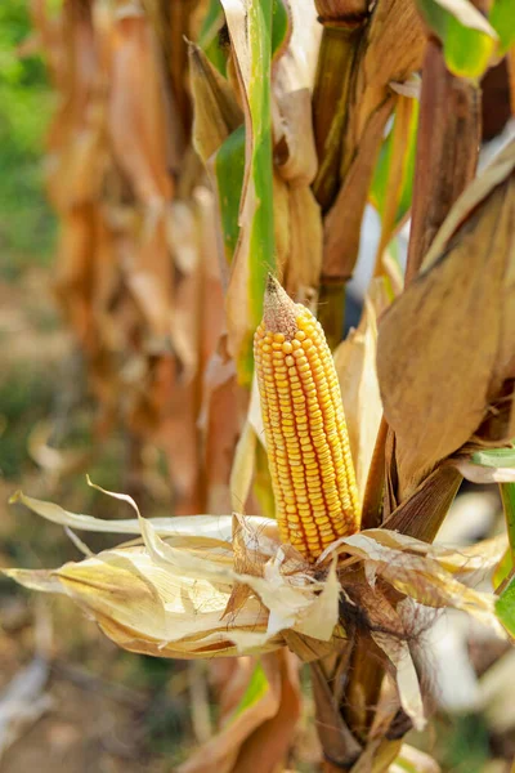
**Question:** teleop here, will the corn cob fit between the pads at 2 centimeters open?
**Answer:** no

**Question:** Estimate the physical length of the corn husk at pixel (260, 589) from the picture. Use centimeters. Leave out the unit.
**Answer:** 30.9

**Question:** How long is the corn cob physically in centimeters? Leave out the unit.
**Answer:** 17.3

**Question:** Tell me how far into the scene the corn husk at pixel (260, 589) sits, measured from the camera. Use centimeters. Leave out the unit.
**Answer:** 67.0

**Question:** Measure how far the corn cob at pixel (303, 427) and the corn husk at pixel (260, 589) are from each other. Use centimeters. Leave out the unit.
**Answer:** 10.0

